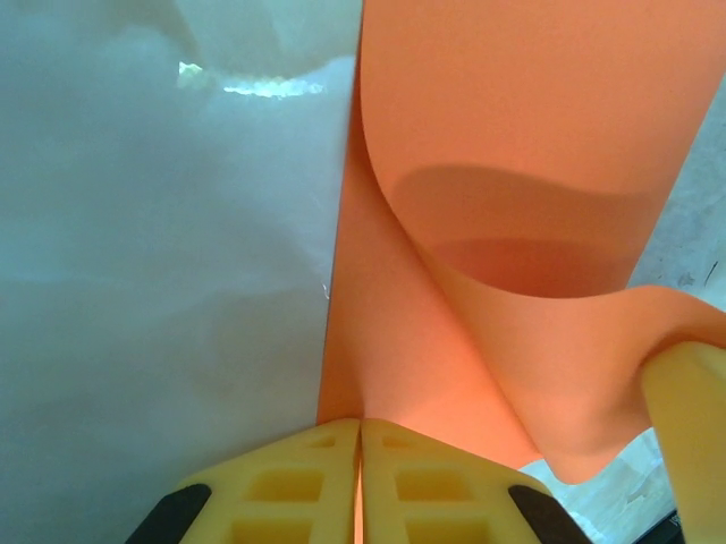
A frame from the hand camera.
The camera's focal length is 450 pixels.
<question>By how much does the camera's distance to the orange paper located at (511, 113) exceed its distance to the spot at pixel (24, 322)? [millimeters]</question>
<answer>27</answer>
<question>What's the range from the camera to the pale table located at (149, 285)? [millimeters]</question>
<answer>58</answer>
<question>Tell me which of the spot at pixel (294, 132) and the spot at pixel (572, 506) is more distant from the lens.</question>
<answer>spot at pixel (572, 506)</answer>
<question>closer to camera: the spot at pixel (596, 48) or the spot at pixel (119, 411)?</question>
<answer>spot at pixel (119, 411)</answer>
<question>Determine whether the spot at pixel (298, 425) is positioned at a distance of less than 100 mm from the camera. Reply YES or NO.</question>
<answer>YES.</answer>
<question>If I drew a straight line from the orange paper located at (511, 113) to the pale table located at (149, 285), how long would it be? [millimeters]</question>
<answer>66</answer>
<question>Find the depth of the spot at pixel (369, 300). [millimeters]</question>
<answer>80</answer>
